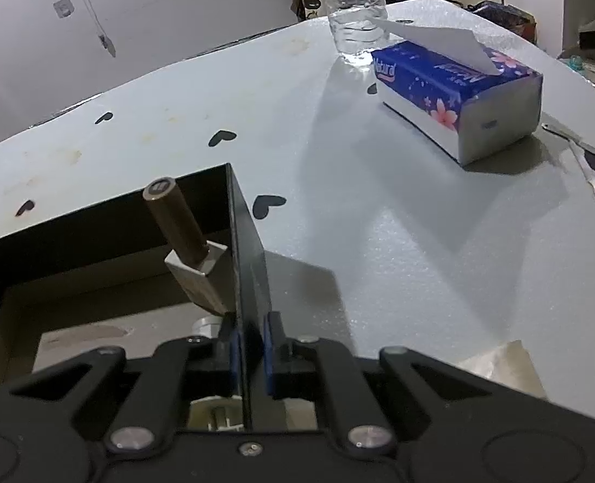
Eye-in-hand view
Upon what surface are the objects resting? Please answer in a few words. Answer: A pale, heart-patterned tabletop.
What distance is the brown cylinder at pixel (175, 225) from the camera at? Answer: 18.2 centimeters.
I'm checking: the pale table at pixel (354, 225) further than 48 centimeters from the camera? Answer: No.
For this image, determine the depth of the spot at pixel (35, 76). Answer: 102.0 centimeters.
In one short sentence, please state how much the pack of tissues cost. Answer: The price of the tissues cannot be determined from the photo.
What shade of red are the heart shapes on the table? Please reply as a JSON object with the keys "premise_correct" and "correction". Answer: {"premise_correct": false, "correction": "The heart shapes on the table are dark, close to black, rather than red."}
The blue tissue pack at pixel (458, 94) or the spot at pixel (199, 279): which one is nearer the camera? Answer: The spot at pixel (199, 279).
